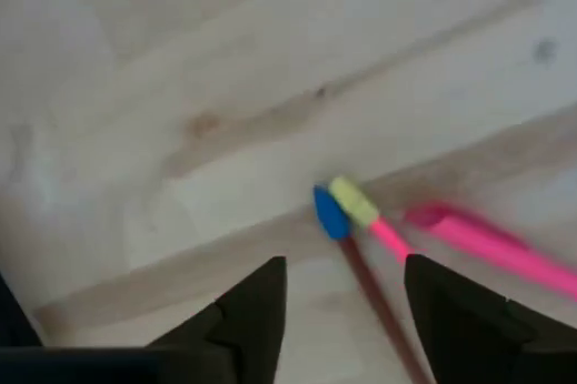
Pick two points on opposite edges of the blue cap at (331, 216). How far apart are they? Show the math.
Actual size ≈ 2.7 cm
Opposite edges: (313, 186), (344, 237)
Size in the image = √((344 - 313)² + (237 - 186)²) = 60 px
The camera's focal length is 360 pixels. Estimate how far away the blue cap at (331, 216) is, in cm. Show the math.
Depth = focal length · actual size / size in the image = 360 · 2.7 / 60 = 16.2 cm
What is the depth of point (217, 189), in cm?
17.4
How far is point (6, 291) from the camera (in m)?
0.203
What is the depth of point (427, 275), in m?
0.090
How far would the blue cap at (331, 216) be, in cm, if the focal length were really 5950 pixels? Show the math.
Depth = focal length · actual size / size in the image = 5950 · 2.7 / 60 = 267.8 cm
